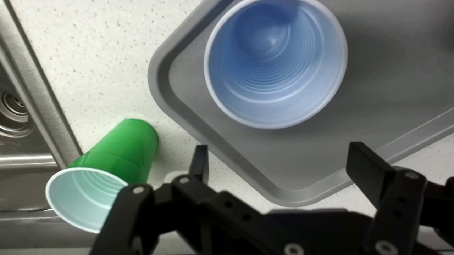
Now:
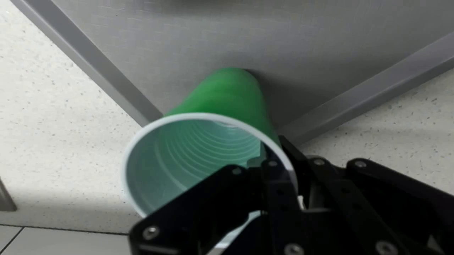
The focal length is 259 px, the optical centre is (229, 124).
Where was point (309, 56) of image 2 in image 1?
[366, 122]
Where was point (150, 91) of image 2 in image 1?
[247, 153]
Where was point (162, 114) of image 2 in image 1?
[254, 167]
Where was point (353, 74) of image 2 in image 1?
[396, 131]
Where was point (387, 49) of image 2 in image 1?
[420, 114]
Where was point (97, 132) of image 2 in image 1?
hidden
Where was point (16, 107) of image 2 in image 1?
hidden
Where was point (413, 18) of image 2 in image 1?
[437, 95]
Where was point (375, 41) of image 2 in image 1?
[412, 110]
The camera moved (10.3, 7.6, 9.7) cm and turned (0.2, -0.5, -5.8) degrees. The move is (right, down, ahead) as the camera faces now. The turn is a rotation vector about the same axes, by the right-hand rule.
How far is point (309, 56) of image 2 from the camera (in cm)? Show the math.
In image 1: (366, 122)
Lens distortion: small
Without the rotation = (366, 122) rotated by (-0.2, 0.5, 5.8) degrees = (368, 137)
Parallax in y = 137 - 56 = 81 px
Pixels from centre = 137 - 124 = 13 px
Depth = (focal length × move down - pixels from centre × move ahead) / parallax = (259 × 7.6 - 13 × 9.7) / 81 = (1968.4 - 126.1) / 81 = 1842.3 / 81 = 22.7 cm
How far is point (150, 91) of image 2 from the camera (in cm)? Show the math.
In image 1: (247, 153)
Lens distortion: small
Without the rotation = (247, 153) rotated by (-0.2, 0.5, 5.8) degrees = (246, 156)
Parallax in x = 246 - 150 = 96 px
Pixels from centre = 246 - 229 = 17 px
Depth = (focal length × move right - pixels from centre × move ahead) / parallax = (259 × 10.3 - 17 × 9.7) / 96 = (2667.7 - 164.9) / 96 = 2502.8 / 96 = 26.1 cm
